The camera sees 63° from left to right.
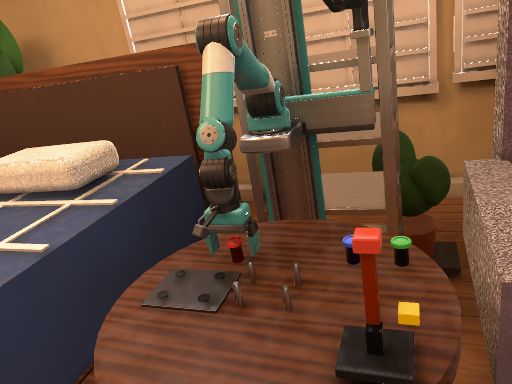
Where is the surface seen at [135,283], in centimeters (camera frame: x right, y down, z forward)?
(-28.5, 21.6, 97.8)

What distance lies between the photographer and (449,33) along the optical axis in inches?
103.01

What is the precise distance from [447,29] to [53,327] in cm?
268.7

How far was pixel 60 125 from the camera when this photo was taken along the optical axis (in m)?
2.19

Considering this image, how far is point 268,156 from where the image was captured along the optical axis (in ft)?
4.88

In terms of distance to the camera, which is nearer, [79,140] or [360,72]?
[360,72]

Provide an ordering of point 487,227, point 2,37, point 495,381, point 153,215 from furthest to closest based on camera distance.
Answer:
point 2,37
point 153,215
point 487,227
point 495,381

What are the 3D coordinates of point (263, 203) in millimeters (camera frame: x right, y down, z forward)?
(29, 45, 1613)

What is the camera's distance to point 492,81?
264.2cm

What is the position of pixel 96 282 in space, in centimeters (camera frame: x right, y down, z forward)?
(-51.6, 29.3, 133.9)

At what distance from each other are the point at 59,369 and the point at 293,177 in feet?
3.15

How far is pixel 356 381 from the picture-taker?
2.010ft

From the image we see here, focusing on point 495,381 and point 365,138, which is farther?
point 365,138

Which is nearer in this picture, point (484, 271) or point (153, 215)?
point (484, 271)

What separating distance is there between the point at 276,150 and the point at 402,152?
3.518 feet

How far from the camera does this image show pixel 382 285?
2.673 ft

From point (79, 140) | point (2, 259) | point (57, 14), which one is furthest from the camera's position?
point (57, 14)

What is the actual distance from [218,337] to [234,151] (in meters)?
2.77

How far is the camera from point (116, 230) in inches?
56.44

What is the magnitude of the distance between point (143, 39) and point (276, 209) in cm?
226.9

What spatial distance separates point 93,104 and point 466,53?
87.05 inches

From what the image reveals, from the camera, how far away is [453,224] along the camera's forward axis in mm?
2564

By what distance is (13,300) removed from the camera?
3.497ft
